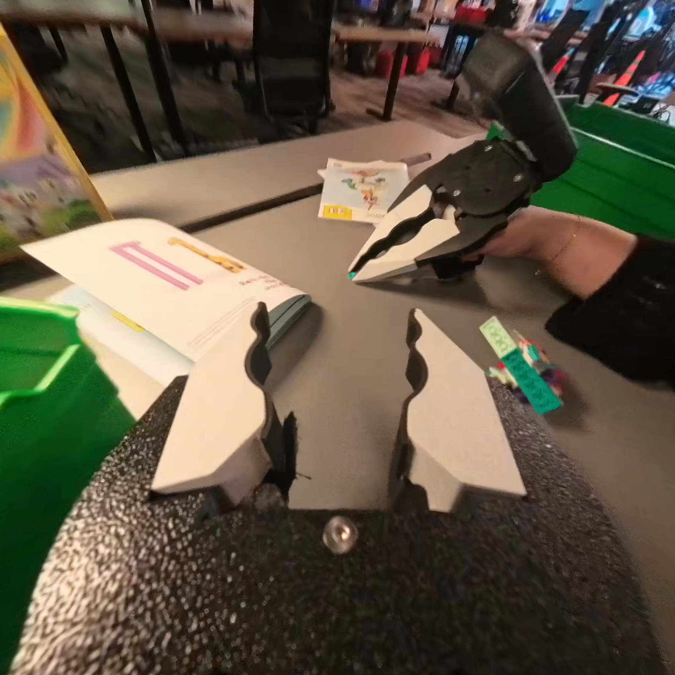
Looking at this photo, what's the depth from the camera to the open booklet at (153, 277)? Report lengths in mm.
approximately 226 millimeters
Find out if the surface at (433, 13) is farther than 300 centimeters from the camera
yes
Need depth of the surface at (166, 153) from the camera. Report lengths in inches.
approximately 80.2 inches
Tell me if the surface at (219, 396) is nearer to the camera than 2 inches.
no
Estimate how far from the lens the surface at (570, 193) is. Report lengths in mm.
approximately 372 millimeters
